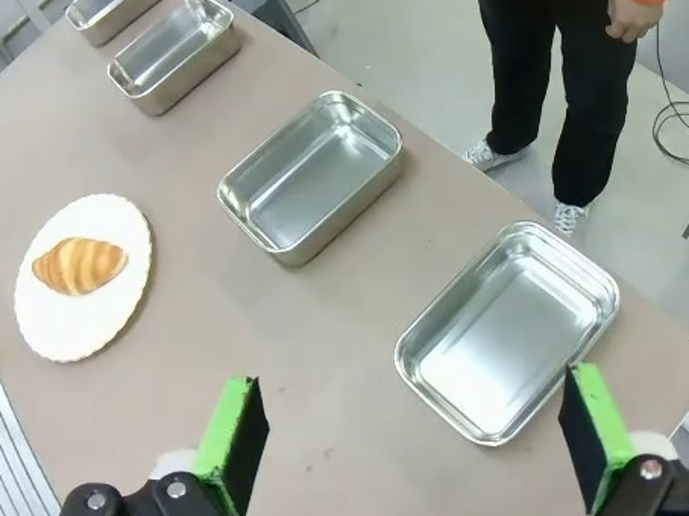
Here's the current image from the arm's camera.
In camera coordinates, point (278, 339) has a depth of 21in.
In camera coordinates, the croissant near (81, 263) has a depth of 24in.
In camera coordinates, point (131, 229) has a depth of 25in.
